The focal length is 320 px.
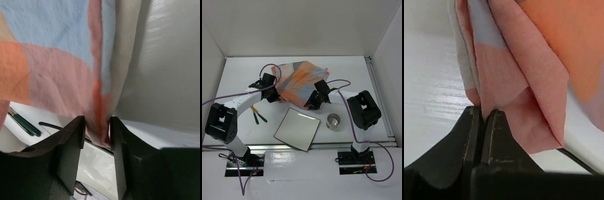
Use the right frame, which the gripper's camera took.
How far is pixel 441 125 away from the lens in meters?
0.226

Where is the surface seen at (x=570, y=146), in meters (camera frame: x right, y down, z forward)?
(0.058, 0.041, 0.285)

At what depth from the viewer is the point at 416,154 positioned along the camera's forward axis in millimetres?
230

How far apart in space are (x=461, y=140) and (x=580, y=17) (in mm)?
137

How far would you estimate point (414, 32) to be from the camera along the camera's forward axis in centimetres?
18.5

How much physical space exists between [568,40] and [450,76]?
8.1 cm

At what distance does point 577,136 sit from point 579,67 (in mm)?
79

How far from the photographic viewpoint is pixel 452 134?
110mm

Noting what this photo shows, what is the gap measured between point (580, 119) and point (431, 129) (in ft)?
0.411

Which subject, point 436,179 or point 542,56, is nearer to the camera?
point 436,179

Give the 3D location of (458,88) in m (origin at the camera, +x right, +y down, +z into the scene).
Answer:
(-0.031, -0.008, 0.216)

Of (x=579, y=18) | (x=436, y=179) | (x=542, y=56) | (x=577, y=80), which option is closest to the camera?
(x=436, y=179)

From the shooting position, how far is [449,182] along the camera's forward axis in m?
0.066

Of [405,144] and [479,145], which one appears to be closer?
[479,145]

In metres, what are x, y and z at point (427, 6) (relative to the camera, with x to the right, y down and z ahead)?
(-0.044, -0.054, 0.179)

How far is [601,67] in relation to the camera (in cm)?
23.6

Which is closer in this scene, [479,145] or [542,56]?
[479,145]

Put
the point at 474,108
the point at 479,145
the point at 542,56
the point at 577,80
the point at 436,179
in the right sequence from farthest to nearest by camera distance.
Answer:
the point at 577,80 → the point at 542,56 → the point at 474,108 → the point at 479,145 → the point at 436,179

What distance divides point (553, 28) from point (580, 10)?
22 mm

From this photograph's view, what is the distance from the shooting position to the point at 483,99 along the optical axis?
14.7 centimetres

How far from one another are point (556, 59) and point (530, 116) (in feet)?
0.124

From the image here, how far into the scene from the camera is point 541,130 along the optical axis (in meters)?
0.174

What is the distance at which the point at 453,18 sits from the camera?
0.169 m
